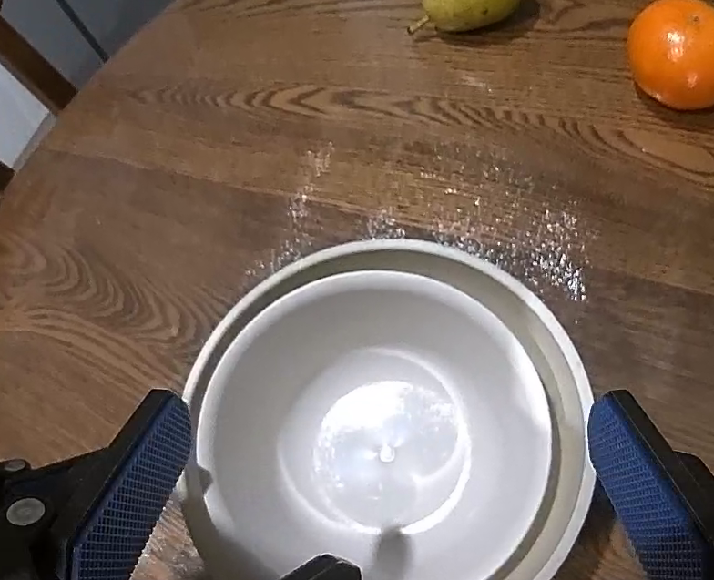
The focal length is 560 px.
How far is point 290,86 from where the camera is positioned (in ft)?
1.078

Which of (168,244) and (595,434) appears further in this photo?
(168,244)

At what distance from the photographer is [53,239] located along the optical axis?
33.8cm

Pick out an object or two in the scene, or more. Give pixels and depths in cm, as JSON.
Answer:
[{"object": "big bowl", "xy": [568, 459], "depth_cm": 15.5}, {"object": "wider white dish", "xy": [562, 346], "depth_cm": 16.3}, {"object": "table", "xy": [305, 128], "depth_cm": 30.9}]

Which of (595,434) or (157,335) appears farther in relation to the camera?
(157,335)

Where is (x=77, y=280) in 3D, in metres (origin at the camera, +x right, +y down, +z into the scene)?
(-0.171, -0.003, 0.314)

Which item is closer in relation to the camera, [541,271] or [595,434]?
[595,434]

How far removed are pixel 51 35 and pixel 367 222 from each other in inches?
55.08

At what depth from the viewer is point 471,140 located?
0.898ft

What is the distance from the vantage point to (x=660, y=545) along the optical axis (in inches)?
2.96

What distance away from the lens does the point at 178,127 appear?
343 millimetres

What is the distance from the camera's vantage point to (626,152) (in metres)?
0.245

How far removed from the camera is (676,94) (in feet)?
0.743

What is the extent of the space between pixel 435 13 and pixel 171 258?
203 millimetres

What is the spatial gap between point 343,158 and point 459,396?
0.145m

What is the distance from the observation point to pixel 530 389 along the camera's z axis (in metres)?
0.165

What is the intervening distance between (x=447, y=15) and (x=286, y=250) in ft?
0.521

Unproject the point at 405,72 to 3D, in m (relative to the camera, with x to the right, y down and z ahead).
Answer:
(0.027, -0.125, 0.306)
